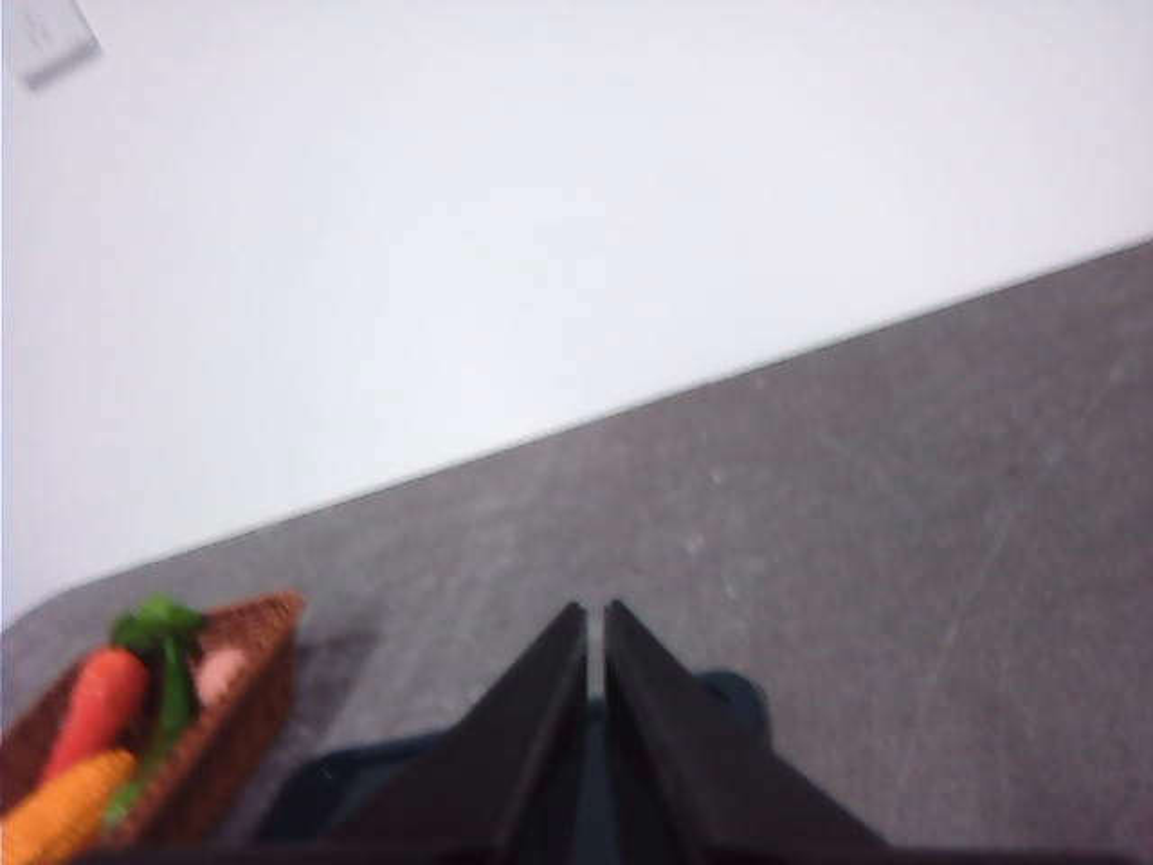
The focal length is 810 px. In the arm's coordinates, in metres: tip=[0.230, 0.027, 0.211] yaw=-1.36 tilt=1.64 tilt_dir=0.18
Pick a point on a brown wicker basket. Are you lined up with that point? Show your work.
Brown wicker basket: at (190, 792)
Where the gripper would land if lowered straight down: below the image
Gap right in the image: about -0.290 m
Gap up in the image: about 0.246 m
Image right, in the arm's axes = (cos(yaw), sin(yaw)) = (cos(-1.36), sin(-1.36)) = (0.209, -0.978)
Image up, in the arm's axes = (-sin(yaw), cos(yaw)) = (0.978, 0.209)
Move = gap right * image right + gap up * image up = -0.290 * (0.209, -0.978) + 0.246 * (0.978, 0.209) = (0.180, 0.335) m
Goal = tip + move = (0.230, 0.027) + (0.180, 0.335) = (0.410, 0.362) m
Length of the move = sqrt(0.180^2 + 0.335^2) = 0.380 m
Lined up (within 0.02 m)? 0.380 >= 0.02, so no
